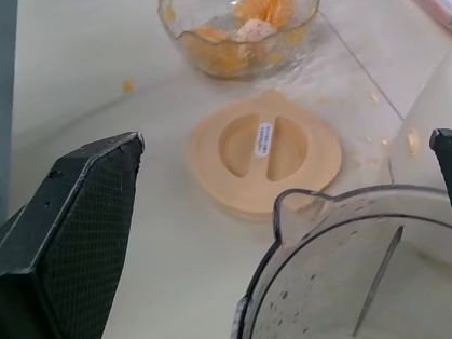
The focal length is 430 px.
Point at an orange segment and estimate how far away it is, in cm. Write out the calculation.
Pixel: (251, 8)
Edge pixels: (234, 7), (268, 7)
Size in the image = 268 − 234 = 34 px
True size ≈ 4.2 cm
Depth = focal length × true size ÷ size in the image = 430 × 4.2 ÷ 34 = 53.1 cm
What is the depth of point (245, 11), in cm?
52.0
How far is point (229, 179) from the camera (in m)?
0.352
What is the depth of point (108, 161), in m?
0.081
